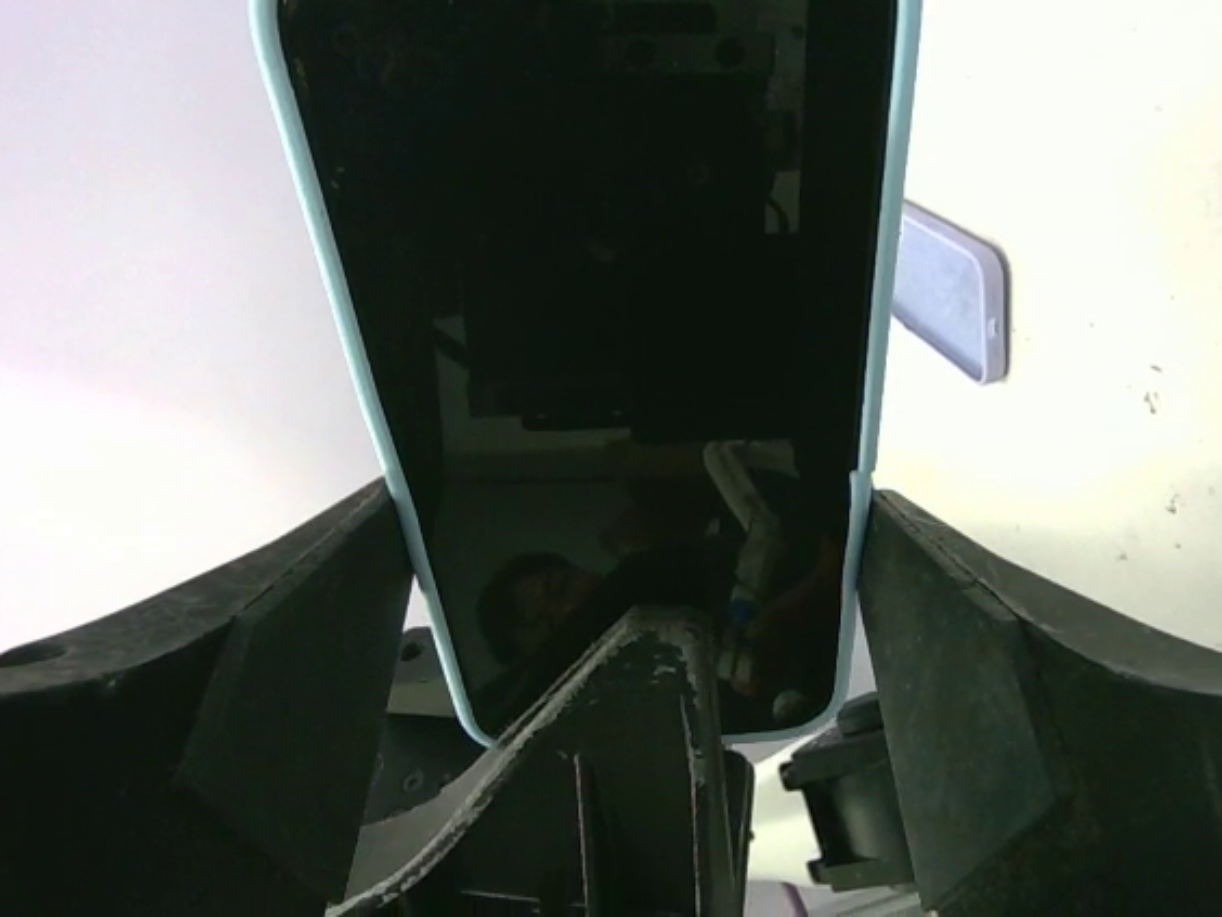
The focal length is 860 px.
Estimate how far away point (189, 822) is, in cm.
7.2
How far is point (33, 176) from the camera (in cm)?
68.0
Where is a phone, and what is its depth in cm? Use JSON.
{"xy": [596, 113], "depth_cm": 10.3}
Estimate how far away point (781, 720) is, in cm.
15.8
